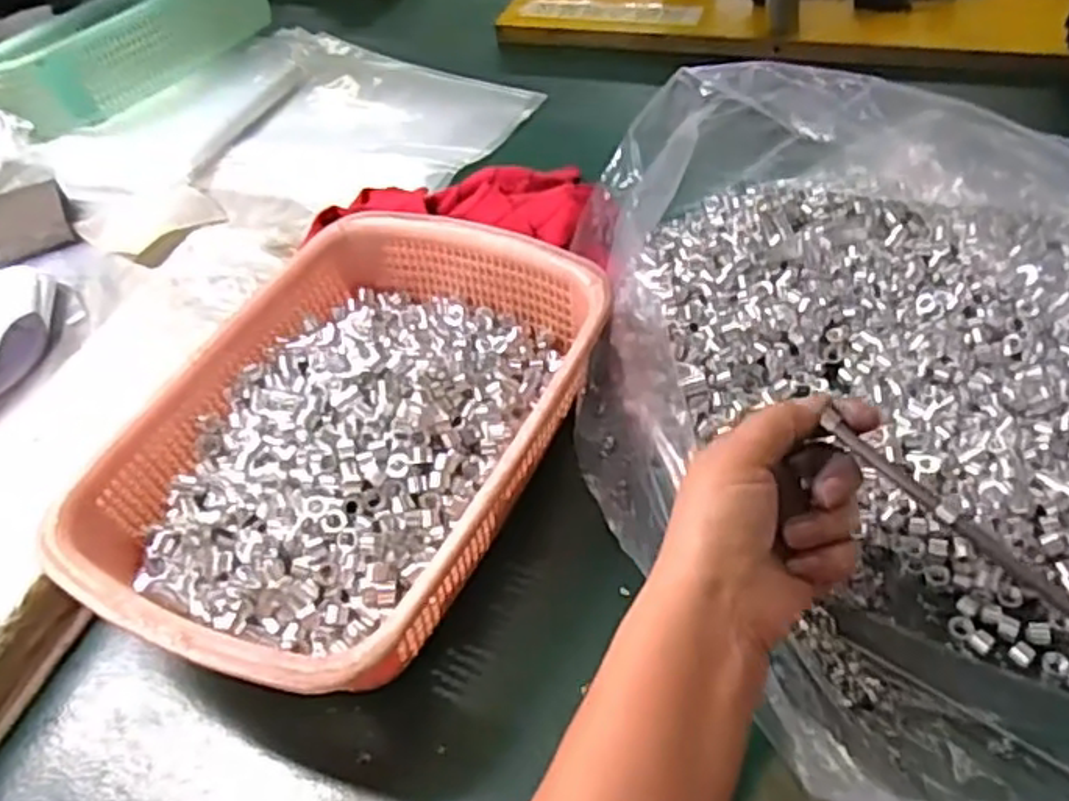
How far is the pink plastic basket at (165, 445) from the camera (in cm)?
50.3
